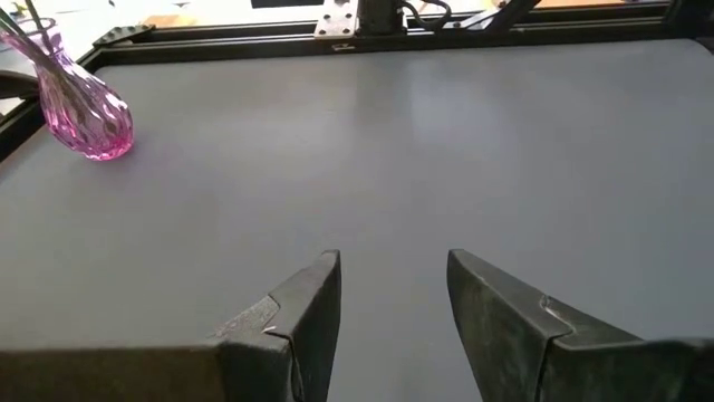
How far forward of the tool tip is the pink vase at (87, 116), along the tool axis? Approximately 20.7 cm
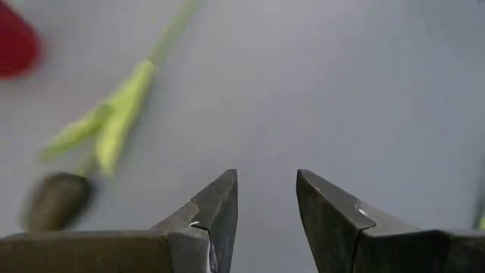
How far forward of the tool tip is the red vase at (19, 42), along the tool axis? Approximately 9.0 cm
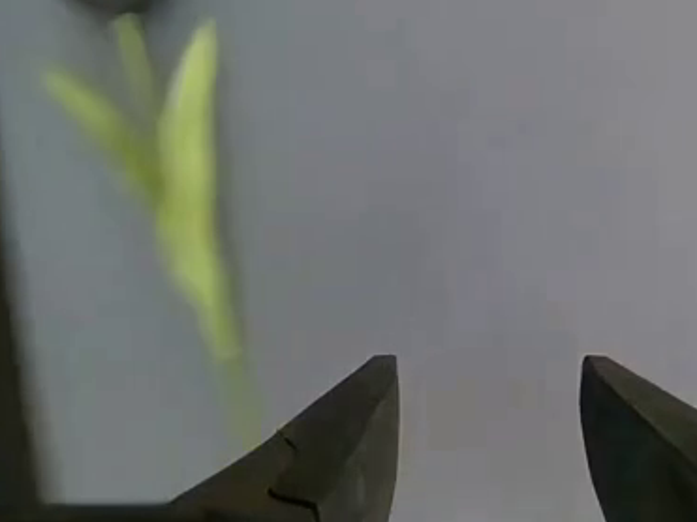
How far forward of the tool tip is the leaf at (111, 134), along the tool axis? Approximately 11.3 cm
